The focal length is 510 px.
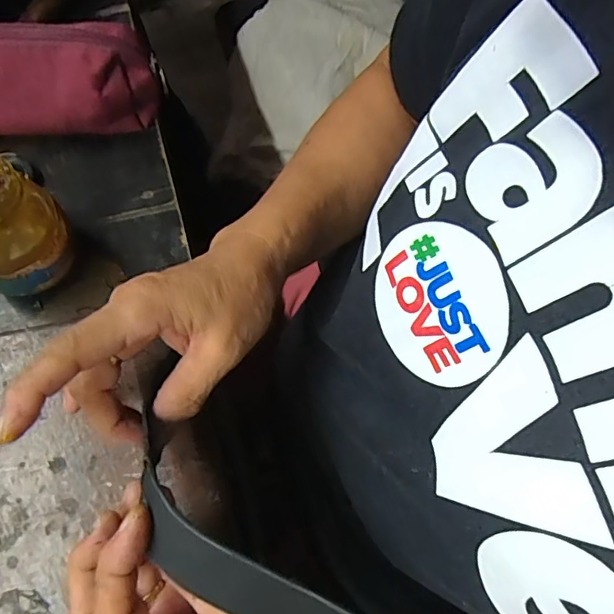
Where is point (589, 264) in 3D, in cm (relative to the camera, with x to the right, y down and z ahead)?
(9.1, -1.3, 17.6)

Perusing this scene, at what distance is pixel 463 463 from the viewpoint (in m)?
0.211

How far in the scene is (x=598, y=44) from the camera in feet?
0.566

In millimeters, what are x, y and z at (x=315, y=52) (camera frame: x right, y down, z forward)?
(8, -322, 674)

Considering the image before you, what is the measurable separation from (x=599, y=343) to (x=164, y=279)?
0.179 metres

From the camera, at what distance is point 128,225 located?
15.11 inches

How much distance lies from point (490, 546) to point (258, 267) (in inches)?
6.45

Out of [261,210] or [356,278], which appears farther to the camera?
[261,210]

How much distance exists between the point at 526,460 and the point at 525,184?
0.099 m

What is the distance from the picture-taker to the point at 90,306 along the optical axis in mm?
354

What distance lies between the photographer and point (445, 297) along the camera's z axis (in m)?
0.219

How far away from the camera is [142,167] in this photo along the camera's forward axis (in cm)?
40.4

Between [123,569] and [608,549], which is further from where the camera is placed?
[123,569]

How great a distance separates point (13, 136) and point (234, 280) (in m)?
0.275

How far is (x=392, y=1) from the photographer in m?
0.794

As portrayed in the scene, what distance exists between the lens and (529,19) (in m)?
0.183

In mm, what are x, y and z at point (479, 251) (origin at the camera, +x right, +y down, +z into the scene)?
(66, -21, 207)

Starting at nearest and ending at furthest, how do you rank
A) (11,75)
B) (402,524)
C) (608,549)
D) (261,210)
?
(608,549) < (402,524) < (261,210) < (11,75)

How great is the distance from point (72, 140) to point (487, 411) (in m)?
0.371

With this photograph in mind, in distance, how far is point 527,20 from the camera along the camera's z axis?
184 millimetres

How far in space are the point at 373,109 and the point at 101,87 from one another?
19.9cm

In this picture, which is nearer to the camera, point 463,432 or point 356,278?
point 463,432

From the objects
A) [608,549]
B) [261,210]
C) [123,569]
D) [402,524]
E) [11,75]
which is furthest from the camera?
[11,75]
